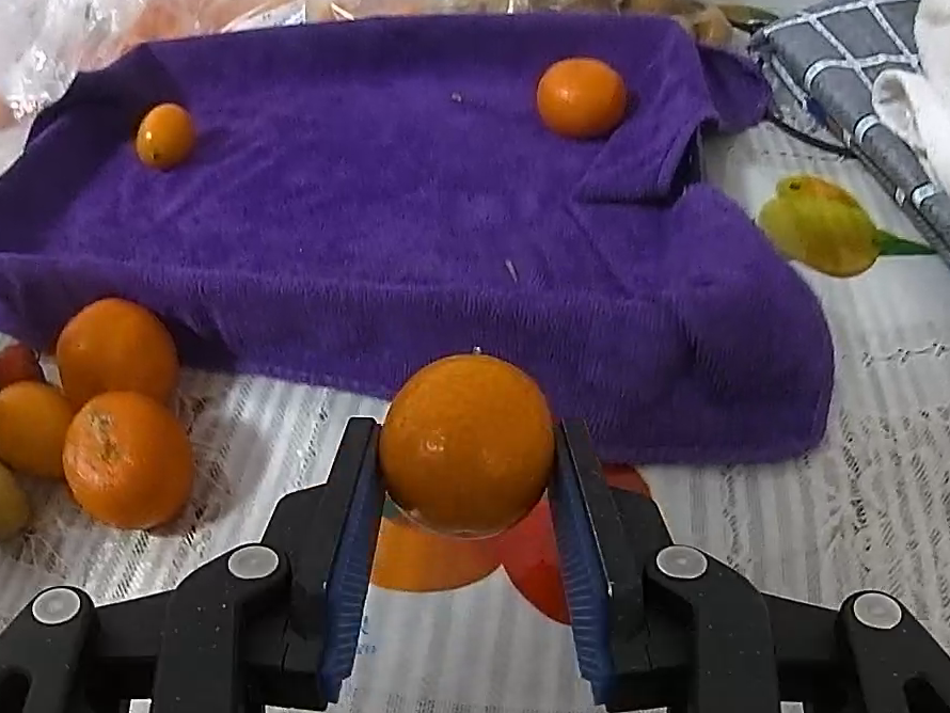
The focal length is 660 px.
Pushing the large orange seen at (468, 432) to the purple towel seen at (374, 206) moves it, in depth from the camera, farther
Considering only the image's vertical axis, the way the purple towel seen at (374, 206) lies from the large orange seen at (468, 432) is up.
